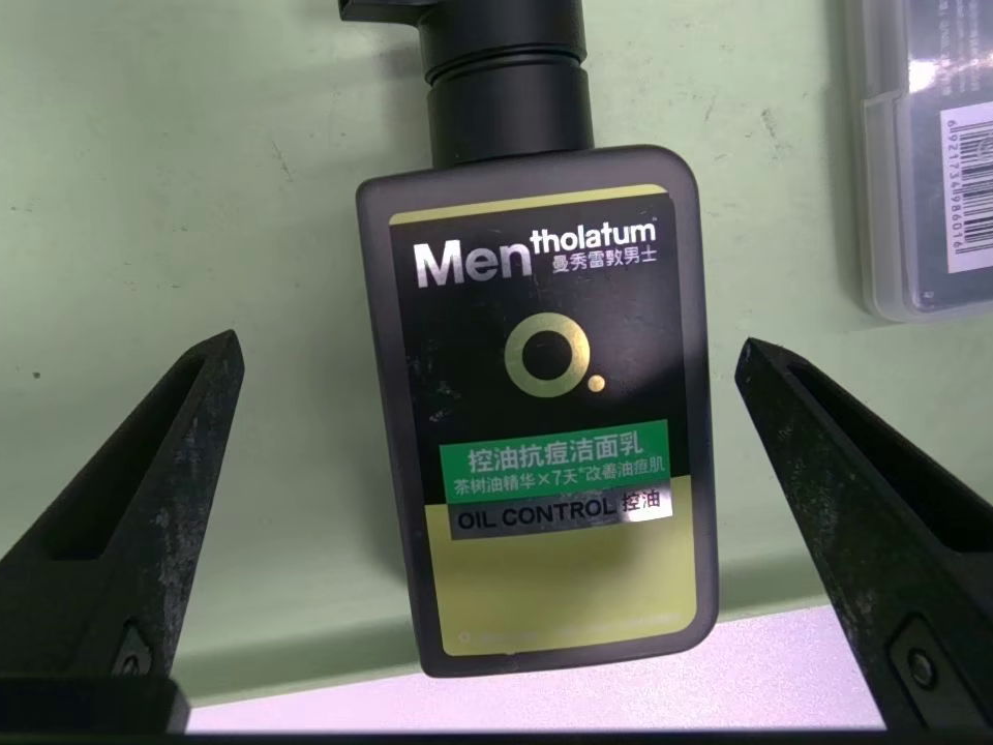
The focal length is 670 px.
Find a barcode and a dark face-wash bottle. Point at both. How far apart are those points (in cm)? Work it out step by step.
Barcode: at (956, 155), depth ~ 13.8 cm
Dark face-wash bottle: at (541, 414), depth ~ 12.5 cm
Difference in the image plane ~ 10.4 cm
Depth difference = 13.8 - 12.5 = 1.3 cm
Total distance = sqrt(difference in the image plane**2 + depth difference**2) = sqrt(10.4**2 + 1.3**2) = 10.5 cm
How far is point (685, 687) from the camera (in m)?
0.177
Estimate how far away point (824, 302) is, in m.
0.159
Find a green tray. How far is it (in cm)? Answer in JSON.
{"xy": [34, 206], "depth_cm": 15.4}
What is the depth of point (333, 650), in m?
0.171
